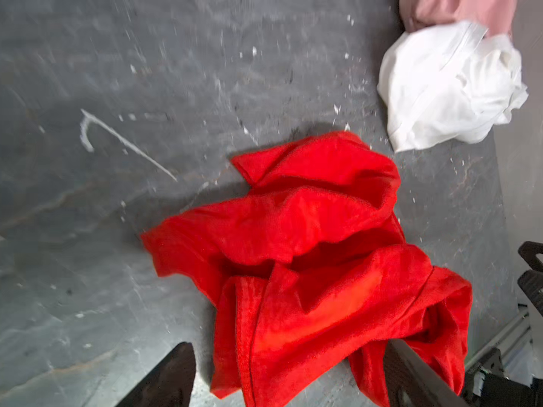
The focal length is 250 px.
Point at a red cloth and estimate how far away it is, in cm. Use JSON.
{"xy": [330, 275], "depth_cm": 21.1}
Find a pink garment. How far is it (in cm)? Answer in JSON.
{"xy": [445, 14], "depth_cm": 33.4}
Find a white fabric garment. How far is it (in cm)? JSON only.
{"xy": [453, 88], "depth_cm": 33.6}
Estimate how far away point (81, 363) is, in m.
0.157
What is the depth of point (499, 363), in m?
0.465
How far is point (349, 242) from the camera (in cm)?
26.4
